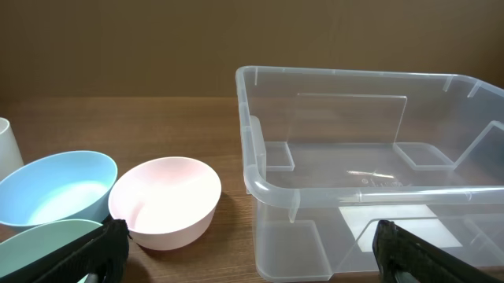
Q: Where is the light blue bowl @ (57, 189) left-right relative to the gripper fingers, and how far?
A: left: 25.3 cm
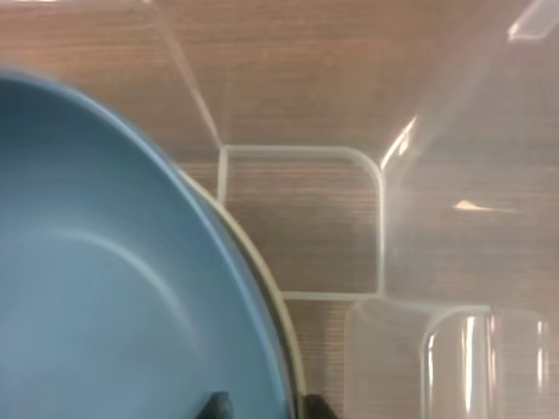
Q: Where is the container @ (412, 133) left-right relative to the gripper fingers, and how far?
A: right: 6.5 cm
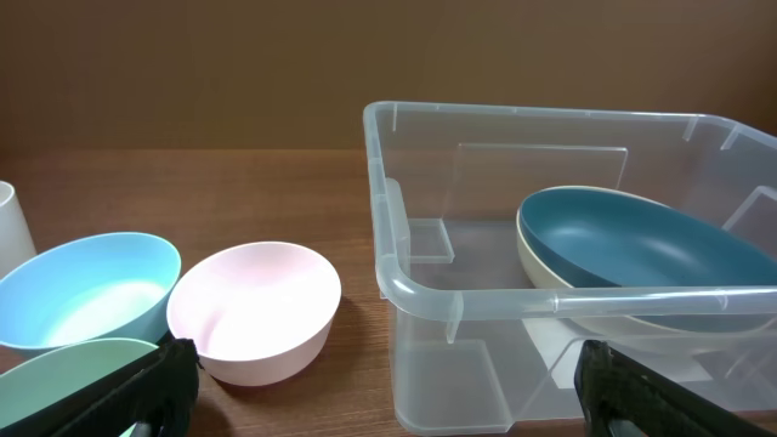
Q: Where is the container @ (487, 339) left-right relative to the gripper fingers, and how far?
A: right: 4.8 cm
